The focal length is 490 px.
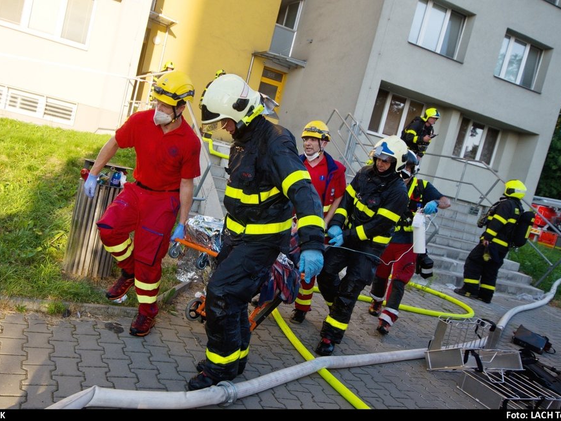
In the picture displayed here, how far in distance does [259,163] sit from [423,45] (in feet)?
41.9

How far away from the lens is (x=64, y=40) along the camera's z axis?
40.0 ft

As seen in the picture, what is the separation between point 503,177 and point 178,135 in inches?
620

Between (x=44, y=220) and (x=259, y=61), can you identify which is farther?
(x=259, y=61)

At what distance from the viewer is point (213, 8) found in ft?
49.4

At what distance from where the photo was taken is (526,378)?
4730 mm

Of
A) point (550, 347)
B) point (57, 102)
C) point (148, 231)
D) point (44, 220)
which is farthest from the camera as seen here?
point (57, 102)

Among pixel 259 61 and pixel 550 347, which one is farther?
pixel 259 61

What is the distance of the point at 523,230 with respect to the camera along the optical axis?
8.91 metres

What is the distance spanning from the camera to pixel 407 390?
14.6 ft

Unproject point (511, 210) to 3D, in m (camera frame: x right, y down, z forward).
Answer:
(4.10, -0.01, 8.79)

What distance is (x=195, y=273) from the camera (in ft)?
15.4

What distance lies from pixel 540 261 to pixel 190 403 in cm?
1276

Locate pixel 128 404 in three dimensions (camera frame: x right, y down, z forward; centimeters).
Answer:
(-84, 108, 271)

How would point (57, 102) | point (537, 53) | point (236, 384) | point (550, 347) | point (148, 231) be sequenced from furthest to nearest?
1. point (537, 53)
2. point (57, 102)
3. point (550, 347)
4. point (148, 231)
5. point (236, 384)

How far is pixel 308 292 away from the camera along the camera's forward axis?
5.42 meters

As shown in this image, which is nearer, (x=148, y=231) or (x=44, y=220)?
(x=148, y=231)

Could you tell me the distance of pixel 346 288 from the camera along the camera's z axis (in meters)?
4.73

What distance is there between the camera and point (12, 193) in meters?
5.83

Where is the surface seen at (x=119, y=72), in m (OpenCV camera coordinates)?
(-4.11, -3.53, 12.51)

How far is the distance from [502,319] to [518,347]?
52 centimetres

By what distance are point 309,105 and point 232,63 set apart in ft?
9.41

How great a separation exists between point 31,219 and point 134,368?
280 cm
